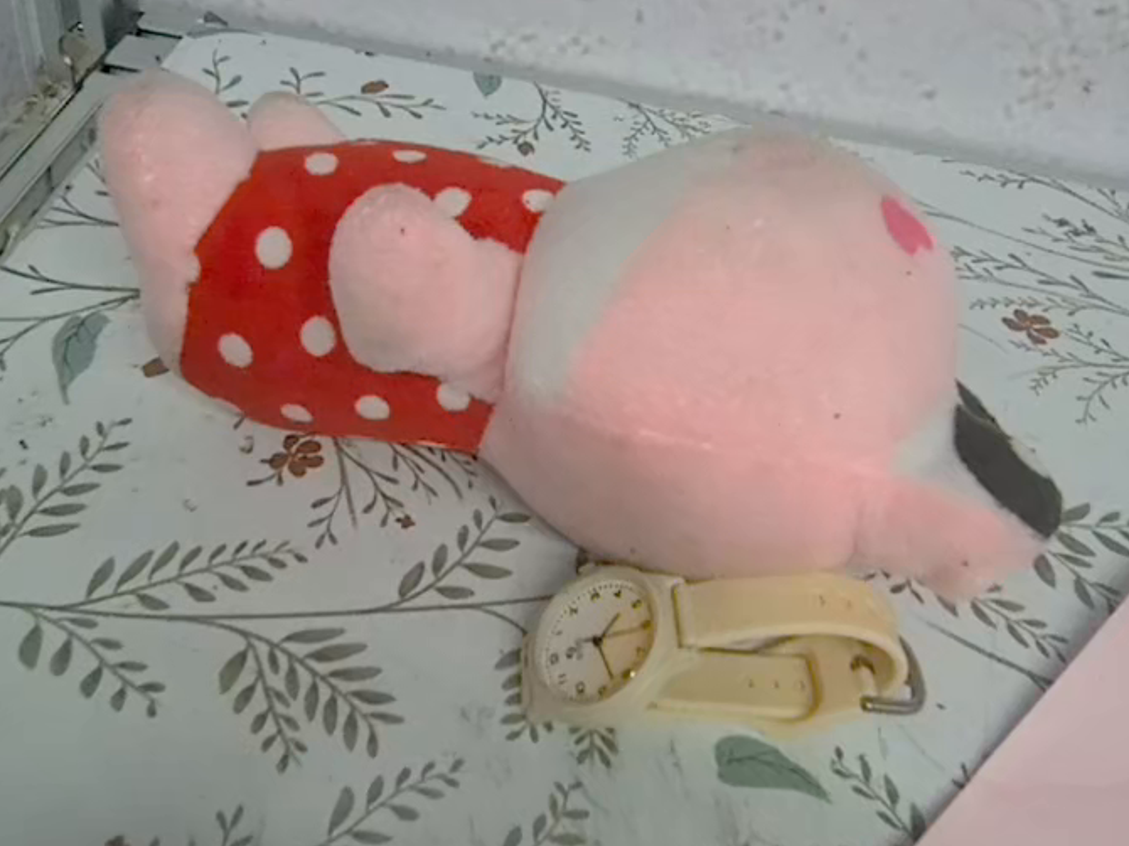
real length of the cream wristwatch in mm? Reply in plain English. The actual length of the cream wristwatch is close to 76 millimeters.
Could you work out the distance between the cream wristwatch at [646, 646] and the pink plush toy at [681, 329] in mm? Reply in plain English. The distance of the cream wristwatch at [646, 646] from the pink plush toy at [681, 329] is about 61 millimeters.
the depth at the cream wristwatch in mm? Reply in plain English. Looking through the camera, the cream wristwatch is about 223 millimeters away.
